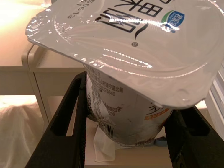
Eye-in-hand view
Measured from the camera, the surface at (169, 164) is 0.794 m away.
From the camera, the surface at (95, 136) is more distant than the surface at (23, 39) by 0.265 m.
The surface at (3, 66) appears at a camera distance of 0.466 m.
The surface at (10, 152) sits 0.774 m from the camera.
From the lens, the surface at (12, 120) is about 0.745 m away.
In this image, the depth of the surface at (0, 16) is roughly 0.747 m.
